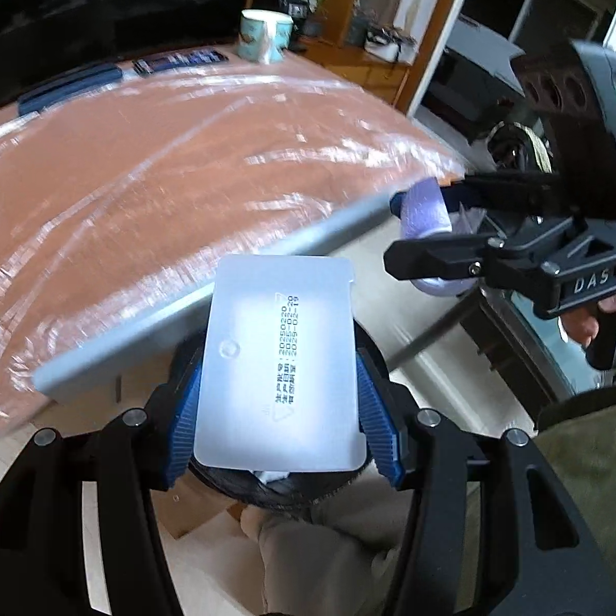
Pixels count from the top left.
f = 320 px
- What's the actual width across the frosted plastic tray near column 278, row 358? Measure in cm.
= 5.1
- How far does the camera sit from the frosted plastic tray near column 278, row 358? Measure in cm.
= 10.1
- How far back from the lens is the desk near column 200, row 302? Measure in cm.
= 16.8
